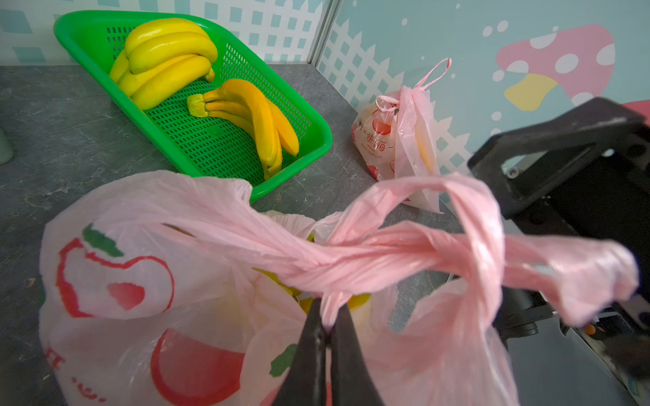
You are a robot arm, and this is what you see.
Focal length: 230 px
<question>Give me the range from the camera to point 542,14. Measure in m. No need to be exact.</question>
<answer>0.45 m.</answer>
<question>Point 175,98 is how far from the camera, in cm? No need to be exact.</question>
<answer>43 cm.</answer>
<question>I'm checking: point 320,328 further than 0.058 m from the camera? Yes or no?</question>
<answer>Yes.</answer>
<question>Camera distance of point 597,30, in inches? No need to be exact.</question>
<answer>16 in.</answer>
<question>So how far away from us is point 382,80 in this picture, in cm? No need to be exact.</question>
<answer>71 cm.</answer>
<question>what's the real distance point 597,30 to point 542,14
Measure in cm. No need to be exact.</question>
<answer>9 cm.</answer>
